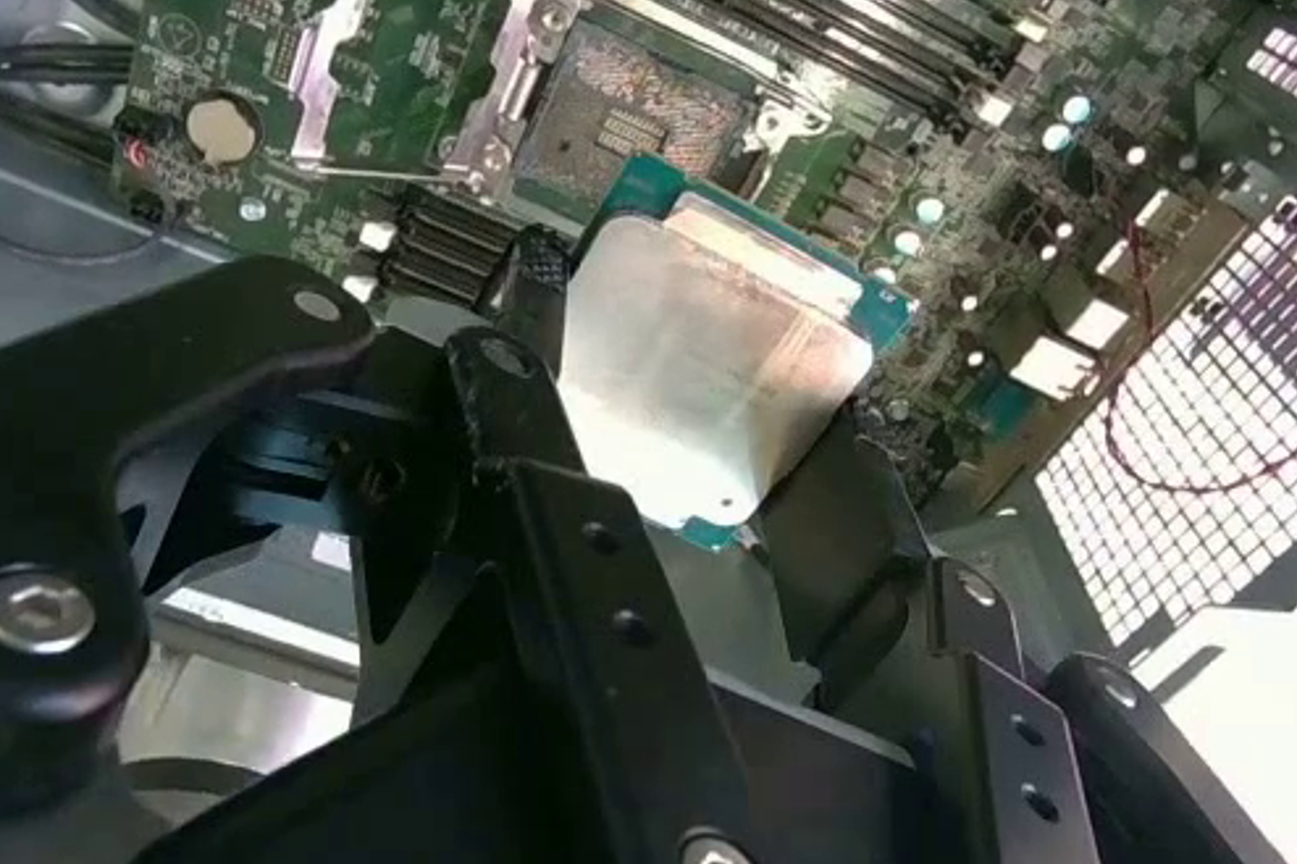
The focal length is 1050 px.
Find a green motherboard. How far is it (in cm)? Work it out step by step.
Location: (928, 24)
Edge pixels: (124, 147), (1193, 147)
Size in the image = 1193 - 124 = 1069 px
Physical size: about 31.9 cm
Depth = focal length * physical size / size in the image = 1050 * 31.9 / 1069 = 31.3 cm
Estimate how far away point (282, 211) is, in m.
0.332
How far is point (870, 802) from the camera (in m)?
0.083
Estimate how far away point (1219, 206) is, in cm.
30.2
